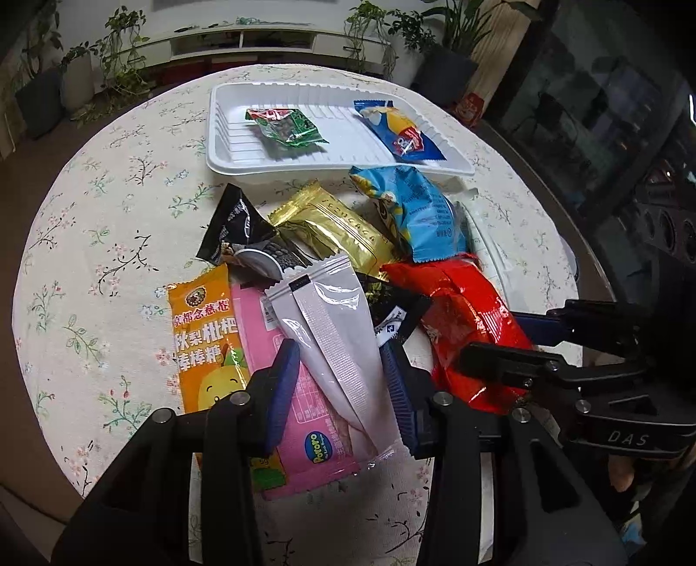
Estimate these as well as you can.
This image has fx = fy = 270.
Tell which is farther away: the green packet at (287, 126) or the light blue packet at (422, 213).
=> the green packet
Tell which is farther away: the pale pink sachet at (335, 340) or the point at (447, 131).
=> the point at (447, 131)
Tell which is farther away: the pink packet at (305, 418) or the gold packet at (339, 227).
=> the gold packet
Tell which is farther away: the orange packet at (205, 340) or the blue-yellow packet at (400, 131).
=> the blue-yellow packet
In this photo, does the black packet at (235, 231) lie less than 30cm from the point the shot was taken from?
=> yes
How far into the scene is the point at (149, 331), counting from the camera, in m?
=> 0.129m
